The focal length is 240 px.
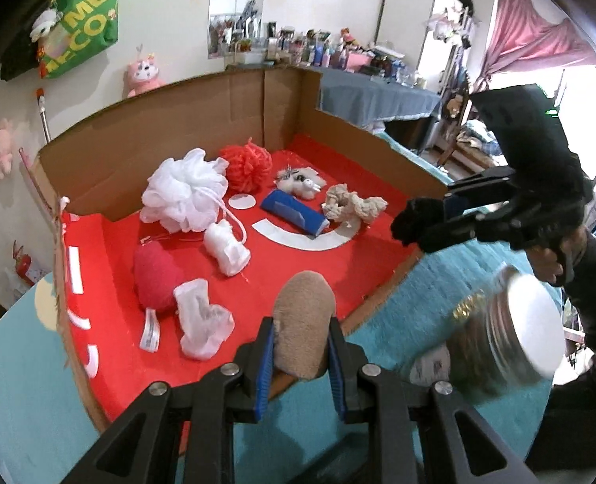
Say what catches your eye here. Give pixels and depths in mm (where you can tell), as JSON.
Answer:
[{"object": "metal lid", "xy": [508, 345]}, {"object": "blue roll", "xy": [294, 212], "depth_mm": 252}, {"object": "pink plush", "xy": [154, 274], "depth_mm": 170}, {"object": "rope knot", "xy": [352, 203]}, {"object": "teal carpet", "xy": [22, 404]}, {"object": "black ball", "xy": [413, 222], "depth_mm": 151}]

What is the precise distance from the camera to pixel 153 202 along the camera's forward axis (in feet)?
0.644

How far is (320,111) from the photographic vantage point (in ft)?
1.027

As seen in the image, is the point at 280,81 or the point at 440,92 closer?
the point at 280,81

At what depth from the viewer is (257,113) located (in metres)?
0.296

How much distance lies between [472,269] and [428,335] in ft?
0.429

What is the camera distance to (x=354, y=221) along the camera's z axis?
27.1 cm

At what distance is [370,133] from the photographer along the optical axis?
27.4 centimetres

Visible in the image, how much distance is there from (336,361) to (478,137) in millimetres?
2198

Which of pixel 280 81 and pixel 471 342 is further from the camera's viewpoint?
pixel 280 81

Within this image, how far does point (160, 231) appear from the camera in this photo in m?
0.236

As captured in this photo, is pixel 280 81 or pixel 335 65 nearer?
pixel 280 81

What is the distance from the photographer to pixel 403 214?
0.515ft

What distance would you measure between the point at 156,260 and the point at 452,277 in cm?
30.6

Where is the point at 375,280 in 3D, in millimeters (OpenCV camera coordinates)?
(73, 36, 219)

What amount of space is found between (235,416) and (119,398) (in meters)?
0.116

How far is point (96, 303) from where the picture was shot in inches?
5.70

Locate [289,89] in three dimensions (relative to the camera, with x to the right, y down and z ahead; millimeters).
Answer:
(-13, -220, 298)
